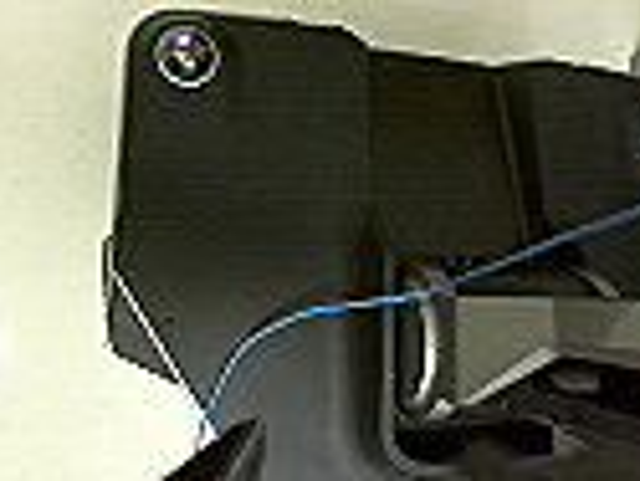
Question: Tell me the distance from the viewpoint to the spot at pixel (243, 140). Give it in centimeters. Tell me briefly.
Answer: 41.0 cm.

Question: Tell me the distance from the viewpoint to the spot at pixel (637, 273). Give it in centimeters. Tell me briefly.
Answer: 49.5 cm.

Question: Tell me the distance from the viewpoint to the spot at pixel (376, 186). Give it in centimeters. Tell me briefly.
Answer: 45.8 cm.

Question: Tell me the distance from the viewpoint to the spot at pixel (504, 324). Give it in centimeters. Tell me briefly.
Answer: 28.9 cm.

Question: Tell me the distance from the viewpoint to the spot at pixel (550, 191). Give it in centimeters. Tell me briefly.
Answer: 48.2 cm.

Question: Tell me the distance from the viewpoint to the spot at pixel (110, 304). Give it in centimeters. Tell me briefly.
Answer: 38.7 cm.

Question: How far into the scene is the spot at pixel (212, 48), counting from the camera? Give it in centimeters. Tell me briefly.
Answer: That's 41.0 cm.

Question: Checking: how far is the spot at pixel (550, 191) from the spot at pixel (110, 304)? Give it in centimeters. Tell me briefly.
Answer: Approximately 43.7 cm.

